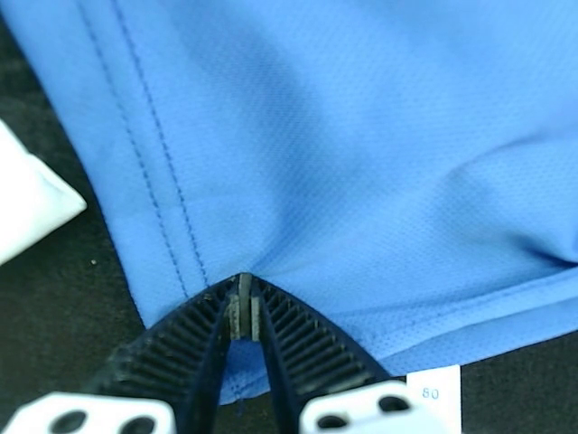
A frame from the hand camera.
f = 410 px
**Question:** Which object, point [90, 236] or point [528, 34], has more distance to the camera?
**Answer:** point [90, 236]

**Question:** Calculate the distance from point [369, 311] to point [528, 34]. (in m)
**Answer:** 0.095 m

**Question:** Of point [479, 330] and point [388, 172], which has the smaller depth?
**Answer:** point [388, 172]

